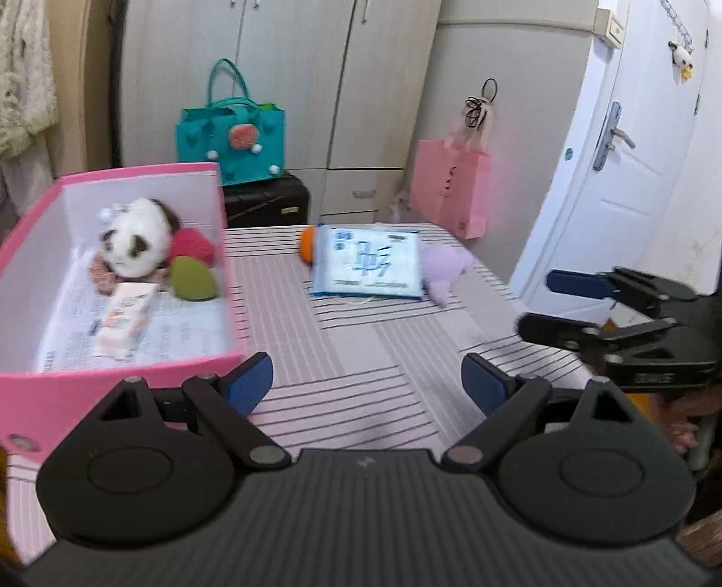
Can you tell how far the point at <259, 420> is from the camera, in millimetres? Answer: Roughly 229 mm from the viewpoint.
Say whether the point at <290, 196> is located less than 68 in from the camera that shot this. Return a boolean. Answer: True
